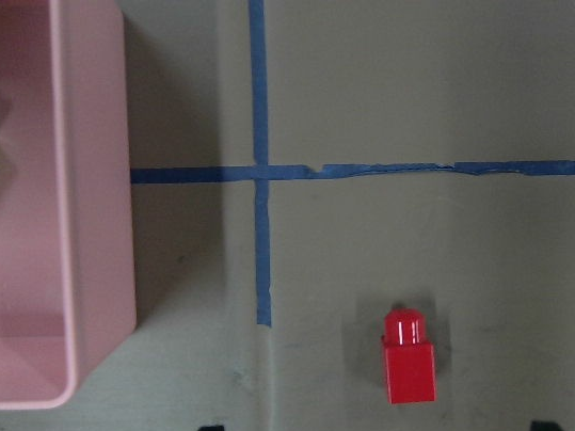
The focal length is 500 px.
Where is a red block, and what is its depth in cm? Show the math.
Pixel: (408, 351)
Endpoints: (404, 309), (413, 401)
Size in the image = sqrt((413 - 404)^2 + (401 - 309)^2) = 92 px
Physical size: about 5.9 cm
Distance from the camera = focal length * physical size / size in the image = 500 * 5.9 / 92 = 32.1 cm
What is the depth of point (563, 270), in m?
0.345
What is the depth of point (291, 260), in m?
0.340
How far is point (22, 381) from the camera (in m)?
0.258
